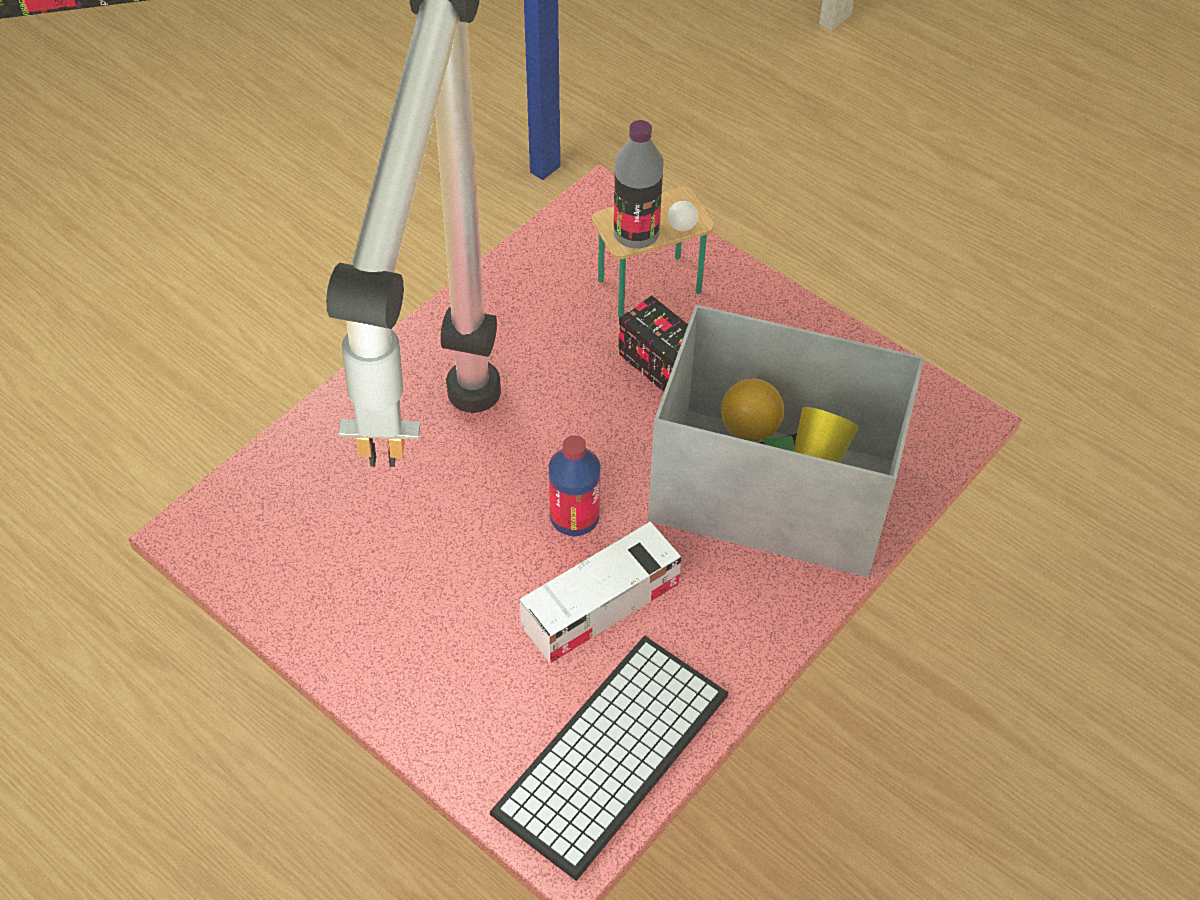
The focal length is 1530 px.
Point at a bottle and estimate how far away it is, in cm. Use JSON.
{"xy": [638, 189], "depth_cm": 207.0}
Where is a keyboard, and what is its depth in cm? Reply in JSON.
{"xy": [608, 757], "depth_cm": 182.6}
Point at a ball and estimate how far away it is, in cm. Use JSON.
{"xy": [682, 216], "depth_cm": 215.0}
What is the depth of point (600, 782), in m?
1.81
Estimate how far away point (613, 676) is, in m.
1.89
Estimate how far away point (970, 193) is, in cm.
349.8
